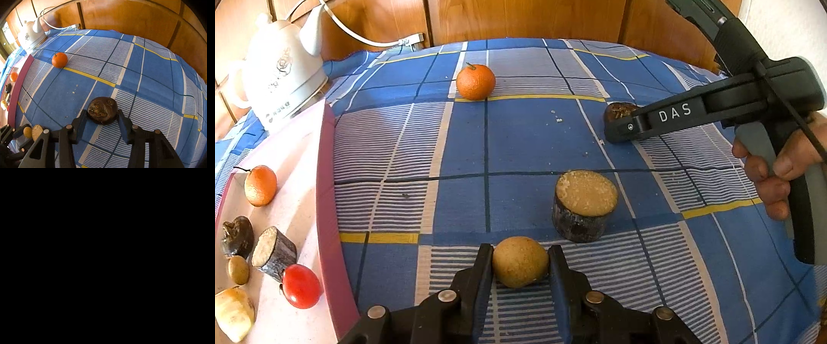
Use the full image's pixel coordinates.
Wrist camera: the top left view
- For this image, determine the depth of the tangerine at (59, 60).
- That's 5.9 inches.
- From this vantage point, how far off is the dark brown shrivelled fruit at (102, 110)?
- About 4.1 inches from the camera.
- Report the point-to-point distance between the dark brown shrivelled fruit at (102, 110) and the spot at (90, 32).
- Somewhere around 11.3 inches.
